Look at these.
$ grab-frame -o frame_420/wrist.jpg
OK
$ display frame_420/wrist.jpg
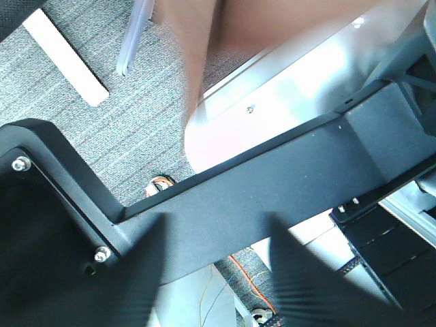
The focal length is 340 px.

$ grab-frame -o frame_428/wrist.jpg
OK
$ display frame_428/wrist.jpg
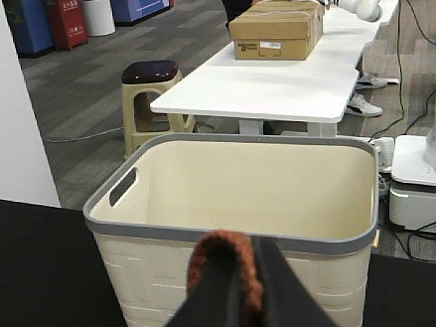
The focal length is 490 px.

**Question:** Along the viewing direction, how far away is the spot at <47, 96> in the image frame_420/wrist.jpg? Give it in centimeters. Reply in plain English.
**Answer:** Maybe 99.8 cm.

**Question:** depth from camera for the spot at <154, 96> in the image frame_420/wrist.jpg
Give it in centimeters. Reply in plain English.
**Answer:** Roughly 99.7 cm from the viewpoint.

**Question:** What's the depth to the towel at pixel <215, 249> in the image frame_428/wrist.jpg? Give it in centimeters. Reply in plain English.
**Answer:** 10.9 cm, roughly.

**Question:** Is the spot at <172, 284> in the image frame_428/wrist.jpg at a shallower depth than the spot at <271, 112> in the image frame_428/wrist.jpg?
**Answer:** yes

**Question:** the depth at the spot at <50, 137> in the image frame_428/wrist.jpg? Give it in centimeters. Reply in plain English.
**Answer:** I'd estimate 345.0 cm.

